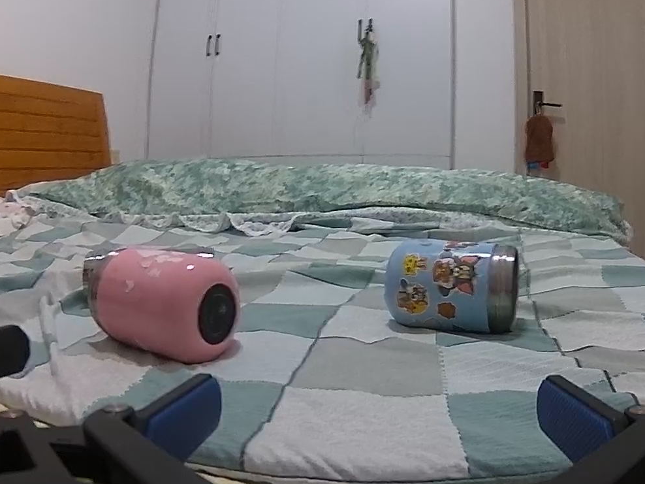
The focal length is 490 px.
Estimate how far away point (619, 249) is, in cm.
80.5
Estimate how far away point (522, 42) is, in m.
2.135
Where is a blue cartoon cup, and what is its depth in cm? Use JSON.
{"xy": [454, 286], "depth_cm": 41.2}
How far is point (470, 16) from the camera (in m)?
2.153
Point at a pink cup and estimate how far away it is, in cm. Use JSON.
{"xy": [171, 304], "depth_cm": 31.6}
